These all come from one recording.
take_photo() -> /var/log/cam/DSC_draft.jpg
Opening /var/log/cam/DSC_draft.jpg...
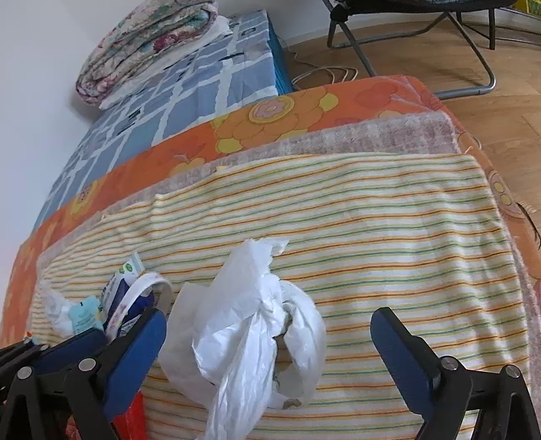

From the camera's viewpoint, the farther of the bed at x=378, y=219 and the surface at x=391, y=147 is the surface at x=391, y=147.
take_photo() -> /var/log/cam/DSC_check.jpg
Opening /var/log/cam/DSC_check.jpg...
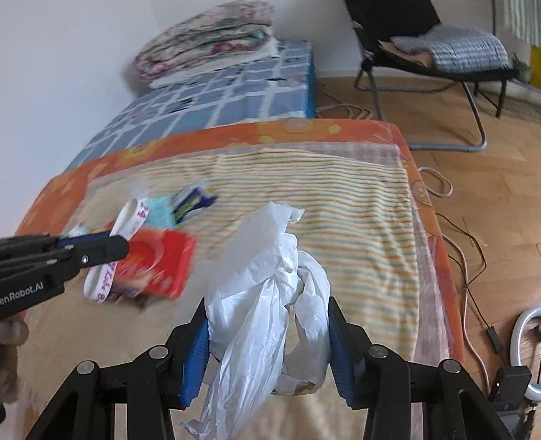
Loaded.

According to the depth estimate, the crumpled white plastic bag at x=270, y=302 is 0.092 m from the camera.
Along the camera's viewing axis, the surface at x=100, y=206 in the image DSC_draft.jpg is 0.355 m out.
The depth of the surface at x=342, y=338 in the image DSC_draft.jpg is 0.131 m.
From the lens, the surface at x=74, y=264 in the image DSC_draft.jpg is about 0.270 m away.
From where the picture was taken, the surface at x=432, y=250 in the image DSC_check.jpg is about 0.265 m away.
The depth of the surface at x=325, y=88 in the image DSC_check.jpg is 1.389 m.
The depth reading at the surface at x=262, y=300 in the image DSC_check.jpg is 0.091 m.
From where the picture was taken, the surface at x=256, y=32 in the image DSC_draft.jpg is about 0.681 m away.
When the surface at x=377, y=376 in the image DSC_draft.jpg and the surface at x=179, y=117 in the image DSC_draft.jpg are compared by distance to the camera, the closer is the surface at x=377, y=376 in the image DSC_draft.jpg.
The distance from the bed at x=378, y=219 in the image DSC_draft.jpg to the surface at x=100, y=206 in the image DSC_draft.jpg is 0.400 m.
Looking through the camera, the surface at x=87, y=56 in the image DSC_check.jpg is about 0.847 m away.
